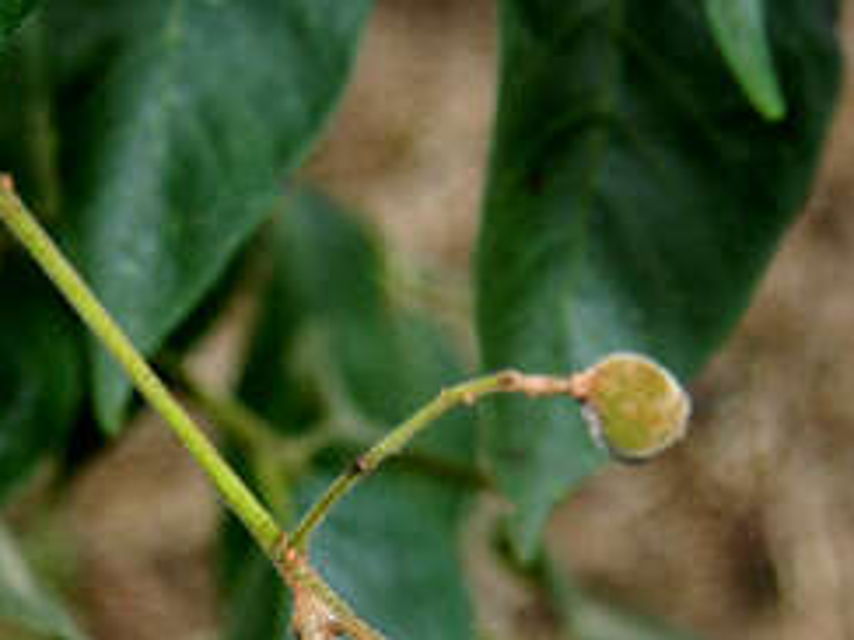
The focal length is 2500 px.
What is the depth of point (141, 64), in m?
0.258
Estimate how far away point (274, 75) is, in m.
0.255
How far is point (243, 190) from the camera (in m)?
0.252
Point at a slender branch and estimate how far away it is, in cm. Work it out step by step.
Location: (414, 431)
Edges: (292, 533), (565, 379)
Size in the image = √((565 - 292)² + (533 - 379)²) = 313 px
Real size ≈ 2.6 cm
Depth = focal length × real size / size in the image = 2500 × 2.6 / 313 = 20.8 cm
